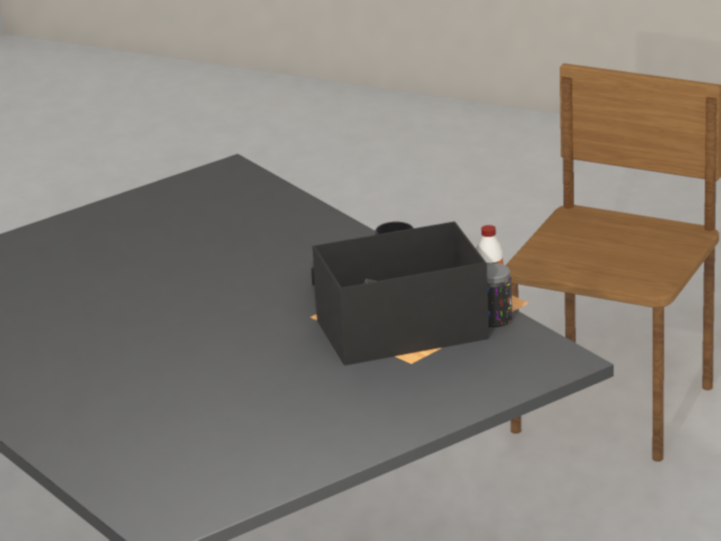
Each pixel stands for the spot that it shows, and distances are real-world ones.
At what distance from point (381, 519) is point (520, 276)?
0.687 meters

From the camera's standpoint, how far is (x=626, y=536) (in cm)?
633.2

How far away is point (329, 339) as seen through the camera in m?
5.334

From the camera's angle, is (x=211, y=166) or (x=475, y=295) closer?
(x=475, y=295)

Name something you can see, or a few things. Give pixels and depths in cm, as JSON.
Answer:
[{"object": "jar", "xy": [499, 295], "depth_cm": 531.9}]

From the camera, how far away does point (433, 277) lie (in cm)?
521.7

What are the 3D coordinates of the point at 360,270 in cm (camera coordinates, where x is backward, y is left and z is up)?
(-539.1, -0.1, 0.1)

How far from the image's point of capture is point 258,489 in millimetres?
4853

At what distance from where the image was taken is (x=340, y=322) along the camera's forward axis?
5.214m

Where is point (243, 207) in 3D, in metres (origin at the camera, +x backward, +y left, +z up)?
(-5.905, 0.258, 0.138)

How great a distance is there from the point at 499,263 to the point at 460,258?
91mm

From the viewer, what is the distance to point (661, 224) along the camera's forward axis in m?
6.760

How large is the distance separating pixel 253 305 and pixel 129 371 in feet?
1.153

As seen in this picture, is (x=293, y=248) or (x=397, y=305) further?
(x=293, y=248)

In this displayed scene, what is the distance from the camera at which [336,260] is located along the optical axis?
211.23 inches

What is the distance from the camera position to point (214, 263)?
223.16 inches

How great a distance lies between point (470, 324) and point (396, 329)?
15.3 centimetres

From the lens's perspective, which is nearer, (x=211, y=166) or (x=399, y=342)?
(x=399, y=342)
